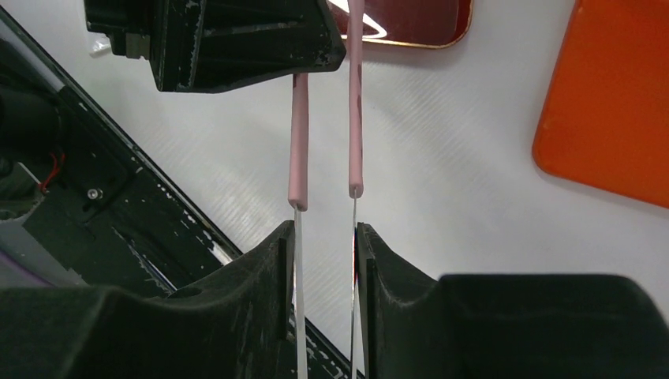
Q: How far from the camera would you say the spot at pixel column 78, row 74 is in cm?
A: 34 cm
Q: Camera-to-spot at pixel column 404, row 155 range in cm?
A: 32 cm
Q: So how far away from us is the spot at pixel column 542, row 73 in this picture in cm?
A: 32 cm
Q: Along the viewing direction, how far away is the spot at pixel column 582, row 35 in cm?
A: 31 cm
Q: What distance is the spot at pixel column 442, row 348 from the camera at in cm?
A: 4 cm
